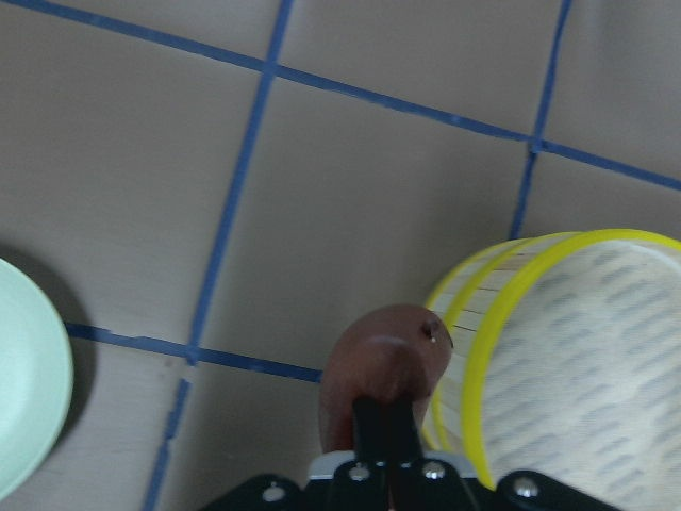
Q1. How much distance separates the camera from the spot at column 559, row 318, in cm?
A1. Depth: 34.5 cm.

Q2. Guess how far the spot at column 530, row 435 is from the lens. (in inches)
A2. Looks like 13.3 in.

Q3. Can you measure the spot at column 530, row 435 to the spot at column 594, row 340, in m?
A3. Around 0.082 m, point to point.

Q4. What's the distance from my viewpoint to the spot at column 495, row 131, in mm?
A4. Close to 445 mm.

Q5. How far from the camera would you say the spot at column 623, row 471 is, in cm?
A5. The camera is 34.9 cm from the spot at column 623, row 471.

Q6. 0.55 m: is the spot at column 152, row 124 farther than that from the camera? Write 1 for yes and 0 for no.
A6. 0

